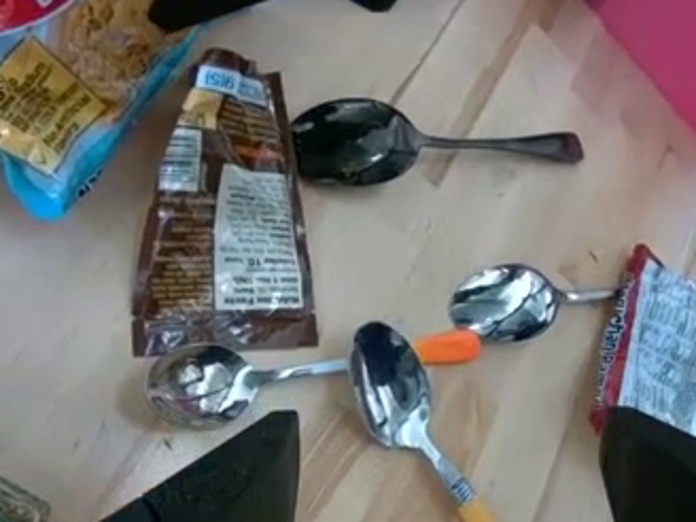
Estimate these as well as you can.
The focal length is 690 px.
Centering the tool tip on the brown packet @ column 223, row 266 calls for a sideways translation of 8.2 centimetres left.
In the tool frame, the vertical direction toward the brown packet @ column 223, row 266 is down.
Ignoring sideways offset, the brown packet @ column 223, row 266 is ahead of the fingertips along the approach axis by 18.3 centimetres.
